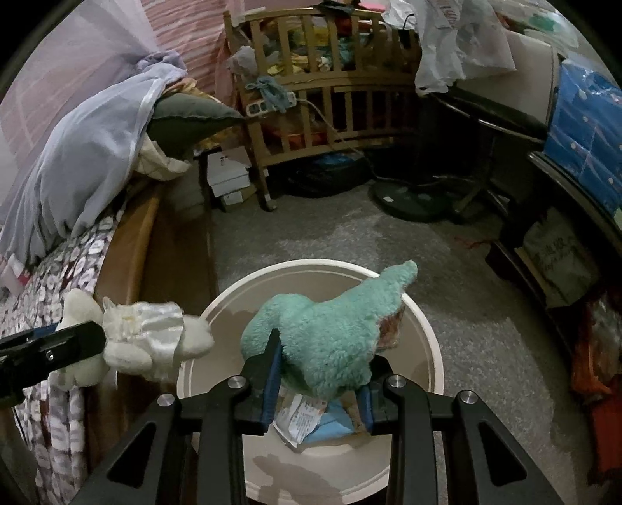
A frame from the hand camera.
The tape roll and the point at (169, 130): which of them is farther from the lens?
This image doesn't seem to have a tape roll in it.

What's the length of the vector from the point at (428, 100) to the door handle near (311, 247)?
I can't find the door handle in this picture.

Find any bin and give the pixel.
(428, 342)

camera to the wooden crib near (331, 89) distance pls
675 millimeters

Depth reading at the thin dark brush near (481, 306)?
The camera can't see the thin dark brush from here.

Locate a green plush toy and estimate the distance from the camera (millimeters).
(331, 334), 84 millimeters

